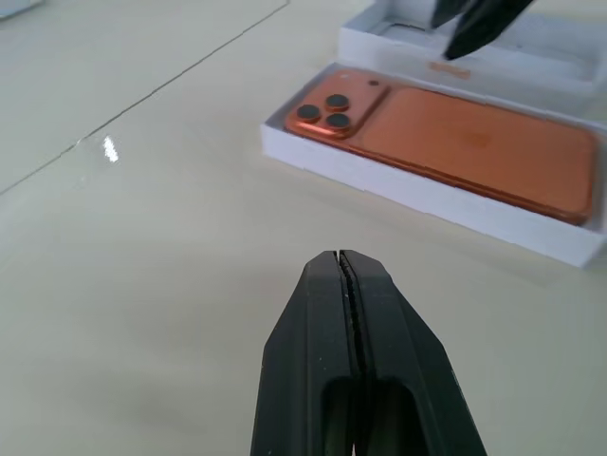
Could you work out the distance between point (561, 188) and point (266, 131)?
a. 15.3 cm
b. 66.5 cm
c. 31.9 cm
a. 15.3 cm
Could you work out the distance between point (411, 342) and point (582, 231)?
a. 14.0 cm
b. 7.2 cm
a. 14.0 cm
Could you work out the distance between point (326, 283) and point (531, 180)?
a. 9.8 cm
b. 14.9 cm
b. 14.9 cm
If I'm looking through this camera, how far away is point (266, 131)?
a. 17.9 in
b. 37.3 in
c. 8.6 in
c. 8.6 in
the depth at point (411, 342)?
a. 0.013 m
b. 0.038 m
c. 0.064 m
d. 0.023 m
c. 0.064 m
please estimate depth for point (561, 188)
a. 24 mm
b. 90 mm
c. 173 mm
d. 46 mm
c. 173 mm
